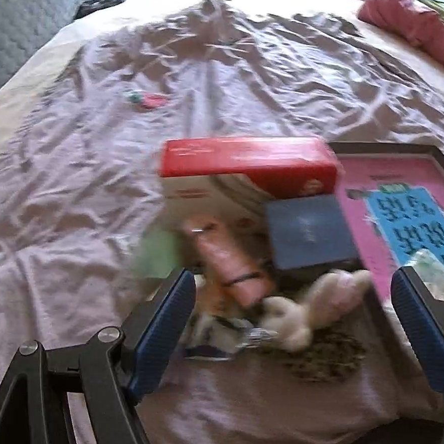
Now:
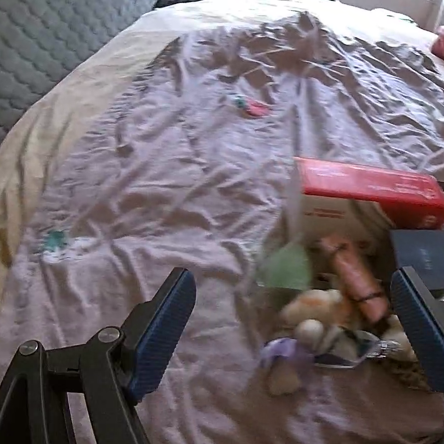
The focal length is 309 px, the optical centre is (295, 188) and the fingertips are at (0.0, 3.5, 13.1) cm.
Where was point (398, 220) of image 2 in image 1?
[274, 190]
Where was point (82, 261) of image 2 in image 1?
out of view
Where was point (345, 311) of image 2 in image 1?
[217, 297]
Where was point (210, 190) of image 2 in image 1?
[97, 189]
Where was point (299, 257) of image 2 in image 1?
[164, 244]
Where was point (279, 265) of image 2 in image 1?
[145, 254]
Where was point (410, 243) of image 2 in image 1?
[289, 213]
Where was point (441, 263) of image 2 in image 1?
[327, 232]
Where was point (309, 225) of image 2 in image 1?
[175, 209]
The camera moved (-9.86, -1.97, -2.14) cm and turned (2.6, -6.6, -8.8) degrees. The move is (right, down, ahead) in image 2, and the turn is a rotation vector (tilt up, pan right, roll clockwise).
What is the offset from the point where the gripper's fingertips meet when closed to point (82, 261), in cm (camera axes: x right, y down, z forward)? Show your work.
Same point in image 1: out of view, so can't triangulate
Depth ≈ 25.1 cm
Right of the camera ≈ -21.6 cm
Down from the camera ≈ 7.3 cm
From the fingertips = (right, down, depth) - fingertips = (-21.6, 7.3, 25.1) - (0.0, 3.5, 13.1) = (-21.6, 3.8, 12.0) cm
Would the fingertips close on that exact spot? no
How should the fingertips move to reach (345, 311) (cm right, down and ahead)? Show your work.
Same point in image 1: (217, 297)
Lens distortion: too large to triangulate
Depth ≈ 26.7 cm
Right of the camera ≈ 4.7 cm
Down from the camera ≈ 11.4 cm
From the fingertips = (right, down, depth) - fingertips = (4.7, 11.4, 26.7) - (0.0, 3.5, 13.1) = (4.7, 7.9, 13.6) cm
Would the fingertips close on that exact spot? no
